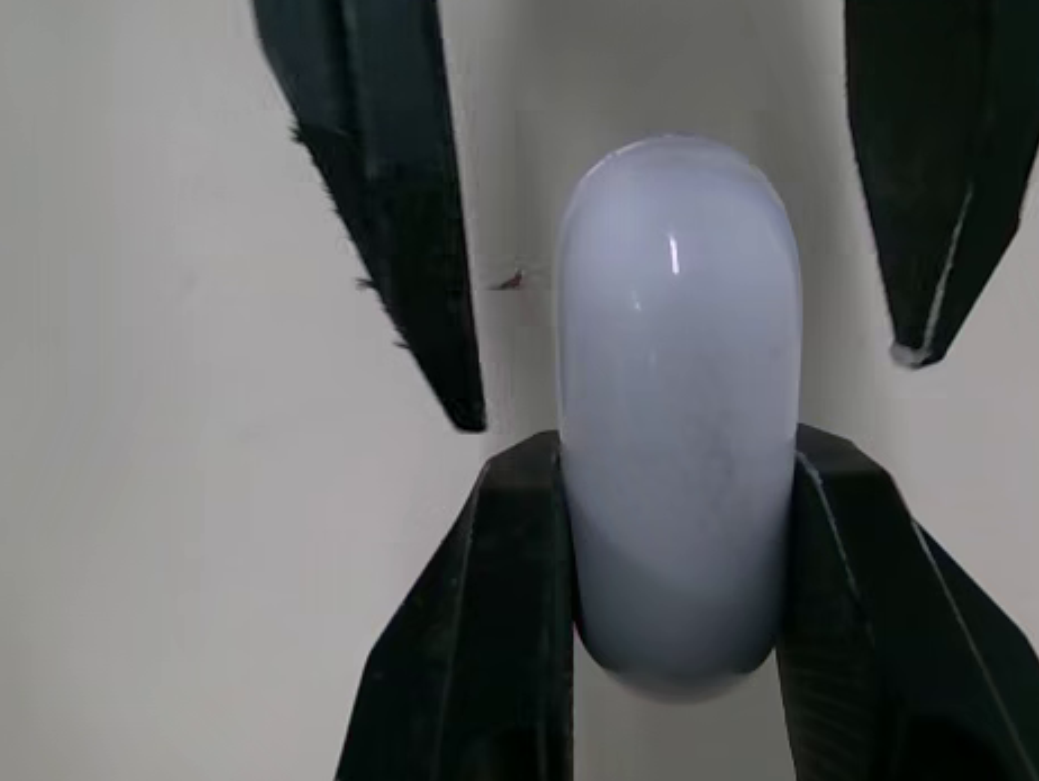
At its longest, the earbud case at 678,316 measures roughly 5.1 cm.
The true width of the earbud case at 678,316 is 2.1 cm.
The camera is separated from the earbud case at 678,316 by 7.1 cm.
